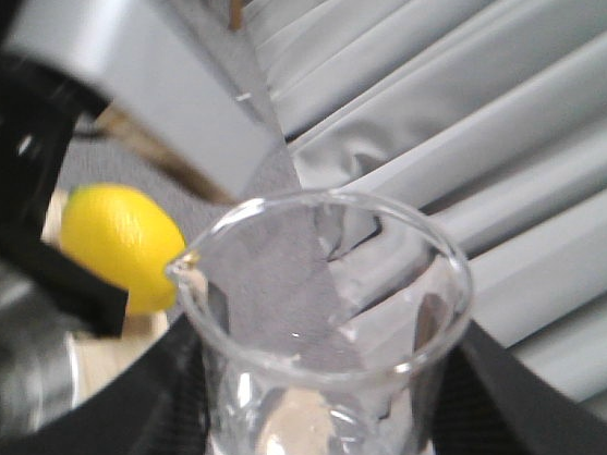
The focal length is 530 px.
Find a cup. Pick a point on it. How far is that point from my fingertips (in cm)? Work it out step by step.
Where the fingertips would meet: pixel (331, 333), depth ≈ 11.7 cm
Cup: pixel (325, 298), depth ≈ 12.3 cm
Forward = object depth − fingertip depth = 12.3 − 11.7 = 0.6 cm
Right of the fingertips ≈ -0.1 cm
Down from the fingertips ≈ -0.6 cm
Total distance = √(forward² + right² + down²) = √(0.6² + (-0.1)² + (-0.6)²) = 0.9 cm
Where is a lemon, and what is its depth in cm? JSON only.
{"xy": [117, 233], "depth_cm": 31.2}
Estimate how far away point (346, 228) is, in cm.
10.9
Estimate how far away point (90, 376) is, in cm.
31.4
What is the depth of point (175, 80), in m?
0.117
